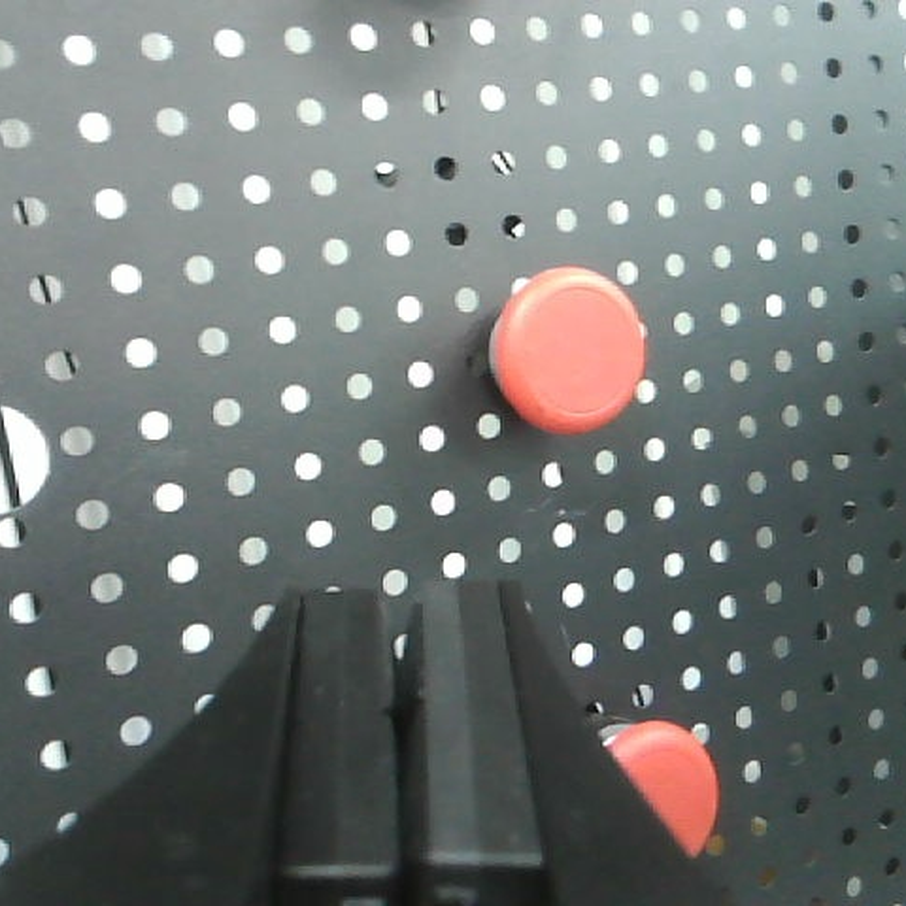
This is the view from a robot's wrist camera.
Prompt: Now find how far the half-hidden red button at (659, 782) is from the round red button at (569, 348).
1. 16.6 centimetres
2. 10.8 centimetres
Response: 2

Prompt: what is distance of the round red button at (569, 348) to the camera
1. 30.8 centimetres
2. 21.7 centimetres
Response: 2

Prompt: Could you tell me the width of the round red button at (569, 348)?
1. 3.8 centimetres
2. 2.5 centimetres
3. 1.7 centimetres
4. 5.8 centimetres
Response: 1

